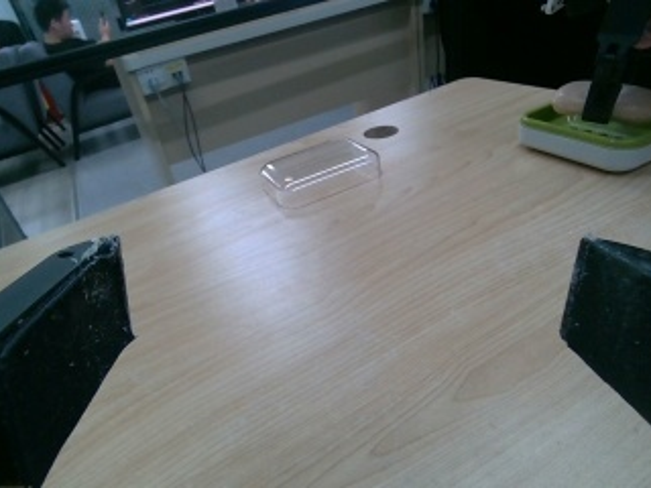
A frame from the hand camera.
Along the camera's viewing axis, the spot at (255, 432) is 0.27 m out.
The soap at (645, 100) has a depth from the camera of 0.42 m.
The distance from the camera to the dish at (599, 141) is 0.43 m.
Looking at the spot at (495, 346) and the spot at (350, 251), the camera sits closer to the spot at (495, 346).
